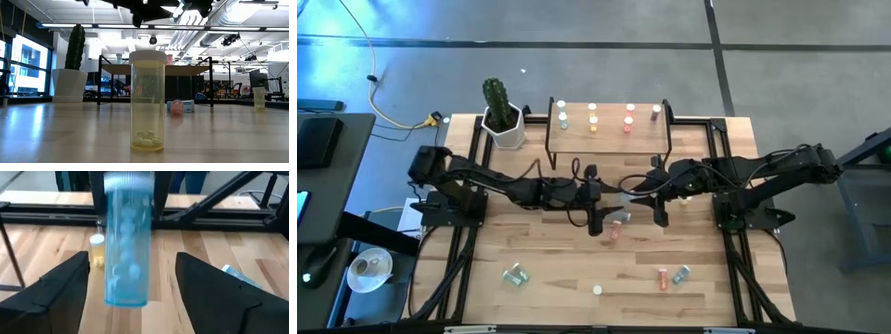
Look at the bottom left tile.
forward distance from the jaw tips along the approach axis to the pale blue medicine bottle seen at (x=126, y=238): 1.2 centimeters
